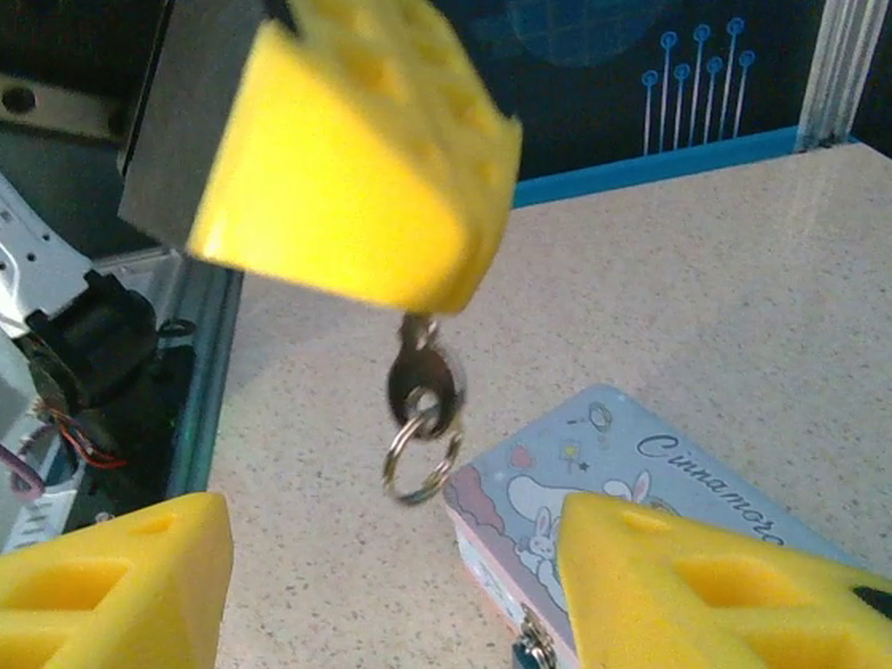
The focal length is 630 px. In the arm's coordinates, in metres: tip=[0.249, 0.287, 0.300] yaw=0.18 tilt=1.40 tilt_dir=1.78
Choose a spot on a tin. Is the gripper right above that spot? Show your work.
Tin: at (623, 469)
Going straight down, the gripper lands: below the picture
Offset right in the picture ≈ 0.095 m
Offset up in the picture ≈ 0.160 m
Picture right, in the arm's axes = (cos(yaw), sin(yaw)) = (cos(0.18), sin(0.18)) = (0.984, 0.179)
Picture up, in the arm's axes = (-sin(yaw), cos(yaw)) = (-0.179, 0.984)
Move = offset right × picture right + offset up × picture up = 0.095 × (0.984, 0.179) + 0.160 × (-0.179, 0.984) = (0.065, 0.174) m
Target = tip + move = (0.249, 0.287) + (0.065, 0.174) = (0.314, 0.461) m
Length of the move = √(0.065² + 0.174²) = 0.186 m
Lined up (within 0.02 m)? 0.186 ≥ 0.02, so no
